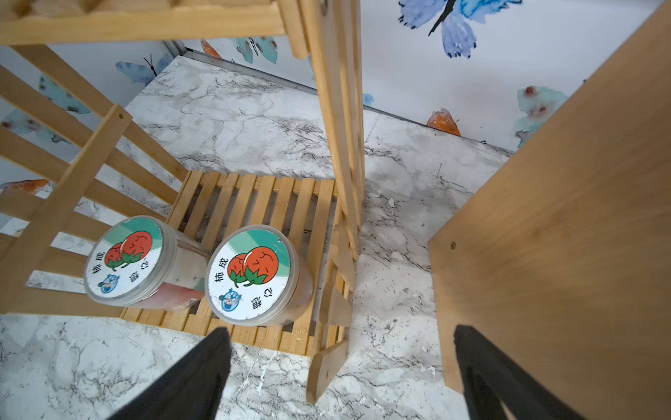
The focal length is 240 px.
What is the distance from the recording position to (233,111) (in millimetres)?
456

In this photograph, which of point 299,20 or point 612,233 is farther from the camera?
point 612,233

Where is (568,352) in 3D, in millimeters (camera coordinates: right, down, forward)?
(109, 64, 111)

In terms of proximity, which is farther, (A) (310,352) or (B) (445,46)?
(B) (445,46)

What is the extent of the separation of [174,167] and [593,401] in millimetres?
466

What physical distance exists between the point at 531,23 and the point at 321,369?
36.8cm

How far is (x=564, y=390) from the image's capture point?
113mm

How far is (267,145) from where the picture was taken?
0.413m

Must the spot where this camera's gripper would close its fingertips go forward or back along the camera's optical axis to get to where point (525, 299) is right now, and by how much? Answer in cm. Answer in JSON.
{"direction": "forward", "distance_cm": 4.3}

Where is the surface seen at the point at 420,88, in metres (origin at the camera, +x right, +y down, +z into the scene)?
(0.129, -0.173, 0.363)

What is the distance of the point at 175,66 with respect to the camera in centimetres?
53.6

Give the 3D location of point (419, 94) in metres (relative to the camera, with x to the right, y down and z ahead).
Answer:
(0.130, -0.168, 0.371)

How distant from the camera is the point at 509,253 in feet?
0.502

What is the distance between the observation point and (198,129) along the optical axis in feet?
1.462

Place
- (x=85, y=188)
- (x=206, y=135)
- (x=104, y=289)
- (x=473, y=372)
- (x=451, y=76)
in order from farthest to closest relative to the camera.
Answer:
(x=206, y=135) → (x=451, y=76) → (x=85, y=188) → (x=104, y=289) → (x=473, y=372)

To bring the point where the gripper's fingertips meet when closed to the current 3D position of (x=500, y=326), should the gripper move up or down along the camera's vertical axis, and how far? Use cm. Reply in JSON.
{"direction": "down", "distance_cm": 2.3}

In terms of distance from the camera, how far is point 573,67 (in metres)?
0.258

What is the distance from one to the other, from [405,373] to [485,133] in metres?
0.334

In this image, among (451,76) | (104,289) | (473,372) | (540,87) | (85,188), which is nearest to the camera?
(473,372)

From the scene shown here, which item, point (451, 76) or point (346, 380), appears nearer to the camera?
point (346, 380)

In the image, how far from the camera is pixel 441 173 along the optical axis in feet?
1.152

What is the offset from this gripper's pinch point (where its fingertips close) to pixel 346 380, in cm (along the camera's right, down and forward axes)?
(0.9, 12.5, 16.2)

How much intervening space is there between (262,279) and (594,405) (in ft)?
0.670

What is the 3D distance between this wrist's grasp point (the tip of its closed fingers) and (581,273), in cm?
11.2

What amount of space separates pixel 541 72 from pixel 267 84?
1.450ft

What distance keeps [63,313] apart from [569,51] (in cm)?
55.4

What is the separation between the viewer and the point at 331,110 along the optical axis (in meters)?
0.095
